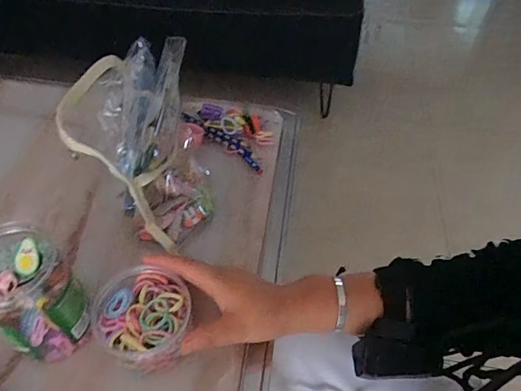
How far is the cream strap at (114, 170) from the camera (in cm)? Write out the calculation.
Endpoints: (67, 91), (176, 253)
Real size ≈ 18.9 cm
Size in the image = √((176 − 67)² + (253 − 91)²) = 195 px
Focal length ≈ 400 px
Distance = focal length × real size ÷ size in the image = 400 × 18.9 ÷ 195 = 38.8 cm
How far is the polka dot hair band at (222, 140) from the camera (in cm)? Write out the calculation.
Endpoints: (181, 113), (261, 168)
Real size ≈ 13.7 cm
Size in the image = √((261 − 181)² + (168 − 113)²) = 97 px
Distance = focal length × real size ÷ size in the image = 400 × 13.7 ÷ 97 = 56.5 cm
